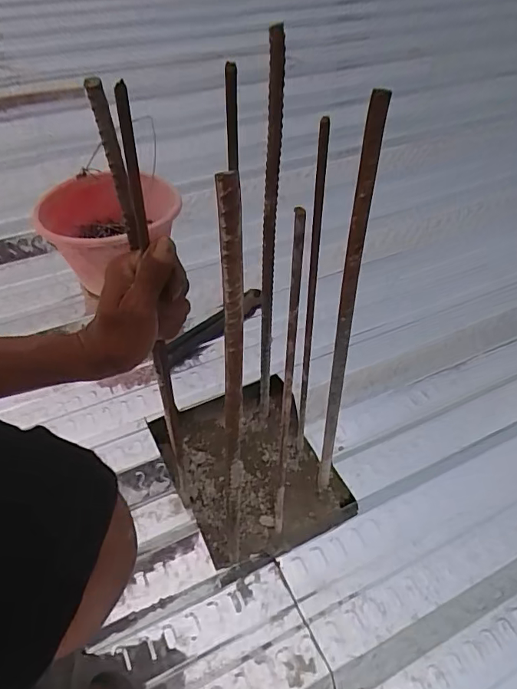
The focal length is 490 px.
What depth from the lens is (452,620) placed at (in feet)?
1.898

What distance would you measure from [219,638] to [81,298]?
0.645 metres

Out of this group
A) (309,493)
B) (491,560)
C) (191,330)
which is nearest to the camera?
(491,560)

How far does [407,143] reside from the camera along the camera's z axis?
4.840 feet

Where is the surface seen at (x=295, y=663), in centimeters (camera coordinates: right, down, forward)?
(3.9, 33.4, 51.4)

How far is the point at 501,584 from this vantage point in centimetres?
59.4

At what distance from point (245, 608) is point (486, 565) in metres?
0.292

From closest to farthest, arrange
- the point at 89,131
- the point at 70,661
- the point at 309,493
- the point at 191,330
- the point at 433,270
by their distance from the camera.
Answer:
the point at 70,661 → the point at 309,493 → the point at 191,330 → the point at 433,270 → the point at 89,131

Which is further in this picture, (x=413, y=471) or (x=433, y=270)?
(x=433, y=270)

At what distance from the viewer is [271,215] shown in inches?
20.59

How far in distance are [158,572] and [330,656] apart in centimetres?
23.1

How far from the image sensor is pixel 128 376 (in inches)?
34.15

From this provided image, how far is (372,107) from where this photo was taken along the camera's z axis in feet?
1.167

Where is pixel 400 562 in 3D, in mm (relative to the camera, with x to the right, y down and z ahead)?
(168, 259, 581)

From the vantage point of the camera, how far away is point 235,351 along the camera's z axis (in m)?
0.349

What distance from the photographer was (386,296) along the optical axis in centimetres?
96.4

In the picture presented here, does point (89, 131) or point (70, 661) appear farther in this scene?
point (89, 131)

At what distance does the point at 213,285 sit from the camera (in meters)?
0.949

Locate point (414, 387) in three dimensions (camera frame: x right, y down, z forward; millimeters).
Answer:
(261, 71, 818)

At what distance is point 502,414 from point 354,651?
43.9cm

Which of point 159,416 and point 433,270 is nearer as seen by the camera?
point 159,416

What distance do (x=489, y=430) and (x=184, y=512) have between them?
0.476 metres

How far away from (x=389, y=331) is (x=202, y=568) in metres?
0.491
